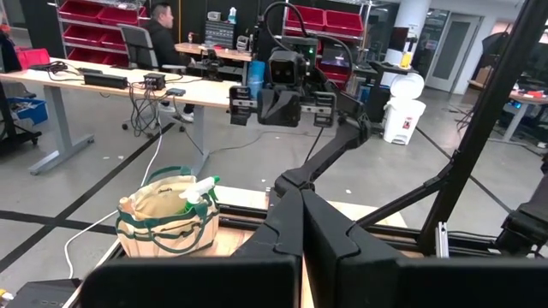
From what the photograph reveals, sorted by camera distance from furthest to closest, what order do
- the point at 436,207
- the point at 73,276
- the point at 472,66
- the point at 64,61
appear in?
the point at 472,66 → the point at 64,61 → the point at 73,276 → the point at 436,207

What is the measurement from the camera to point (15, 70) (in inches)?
76.11

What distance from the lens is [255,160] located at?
2.893 meters

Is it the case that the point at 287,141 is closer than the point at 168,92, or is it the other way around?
the point at 168,92

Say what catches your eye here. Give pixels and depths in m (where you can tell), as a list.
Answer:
- translucent green watering vessel [199,190]: 0.599 m
- bag [167,216]

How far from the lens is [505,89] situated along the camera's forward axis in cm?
53.4

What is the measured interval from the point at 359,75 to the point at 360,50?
765 millimetres

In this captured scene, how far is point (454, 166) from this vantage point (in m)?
0.617

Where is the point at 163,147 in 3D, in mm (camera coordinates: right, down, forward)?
(-1189, -93, 2906)

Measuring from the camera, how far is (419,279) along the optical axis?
0.117ft

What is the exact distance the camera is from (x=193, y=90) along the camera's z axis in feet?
7.080

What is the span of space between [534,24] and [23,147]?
3.479 meters

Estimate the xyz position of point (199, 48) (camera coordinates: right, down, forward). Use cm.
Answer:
(-118.0, -165.4, 422.0)

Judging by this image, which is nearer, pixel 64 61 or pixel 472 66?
pixel 64 61

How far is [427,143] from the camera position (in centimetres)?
409.2

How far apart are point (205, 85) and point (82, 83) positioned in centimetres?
86.9

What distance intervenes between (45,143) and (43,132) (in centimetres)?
25.9

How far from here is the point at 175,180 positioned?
0.654m
